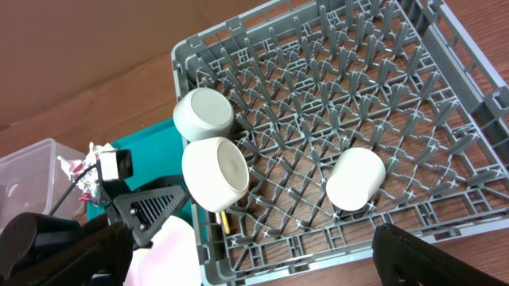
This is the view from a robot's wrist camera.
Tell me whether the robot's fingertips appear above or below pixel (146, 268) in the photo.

above

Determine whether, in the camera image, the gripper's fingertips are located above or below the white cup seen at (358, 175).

below

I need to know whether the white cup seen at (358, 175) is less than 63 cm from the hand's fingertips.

yep

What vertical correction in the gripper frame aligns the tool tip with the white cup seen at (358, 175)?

11.4 cm down

